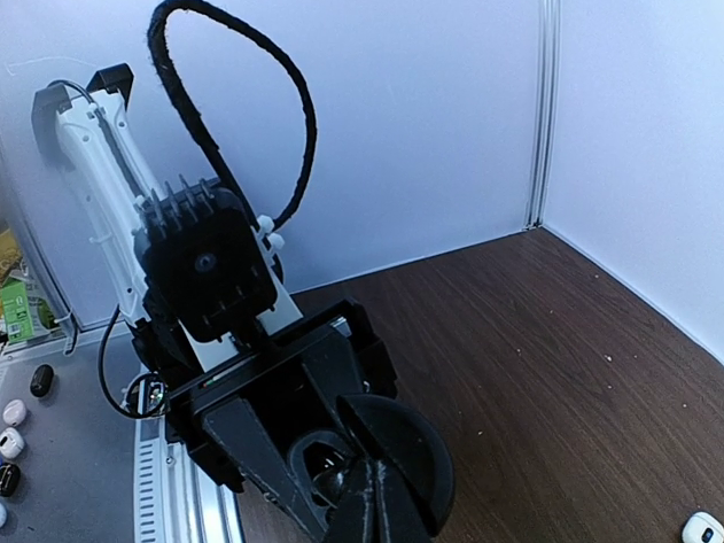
**closer to camera: point 490,250 or point 224,511?**
point 224,511

**Straight-line distance, point 224,511 to point 293,245? Measure in cm. Round it. Leave out the unit.**
46

**Find the depth of point 476,308. Measure in cm. Round it. Leave out the unit.**
60

**Who is nearer to the camera, point 218,70 or point 293,245?**
point 218,70

**From where this photo was taken, how far away is point 183,230? Measure in cm. Round it. Leave out the unit.**
10

**How far from the camera would you say point 543,72 is? Measure in cm. Round it. Leave out the unit.**
66

